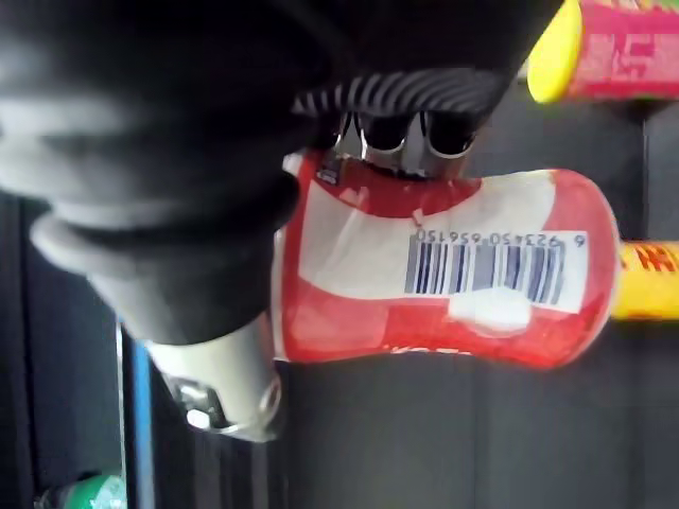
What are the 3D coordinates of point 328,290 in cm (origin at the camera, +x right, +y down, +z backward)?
(-0.1, 0.6, -8.8)

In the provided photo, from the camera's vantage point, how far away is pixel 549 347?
3.49 inches

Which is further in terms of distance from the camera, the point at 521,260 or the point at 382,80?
the point at 521,260

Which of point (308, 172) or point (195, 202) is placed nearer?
point (195, 202)

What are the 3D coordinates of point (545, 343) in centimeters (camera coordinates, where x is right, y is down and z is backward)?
(5.9, 2.1, -8.9)

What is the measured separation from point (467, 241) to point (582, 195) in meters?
0.034

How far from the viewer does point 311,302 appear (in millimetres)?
87

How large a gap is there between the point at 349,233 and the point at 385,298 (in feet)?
0.068

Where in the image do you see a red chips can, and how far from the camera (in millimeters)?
(456, 264), 91 millimeters

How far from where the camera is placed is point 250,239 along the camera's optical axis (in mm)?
56

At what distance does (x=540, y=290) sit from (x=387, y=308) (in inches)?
1.63

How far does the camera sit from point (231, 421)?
80mm

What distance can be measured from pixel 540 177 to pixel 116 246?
107mm

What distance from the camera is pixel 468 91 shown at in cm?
6.9

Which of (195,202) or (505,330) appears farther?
(505,330)

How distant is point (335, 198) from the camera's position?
0.293 ft

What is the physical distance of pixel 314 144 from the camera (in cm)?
9.6

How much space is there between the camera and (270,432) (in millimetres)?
89
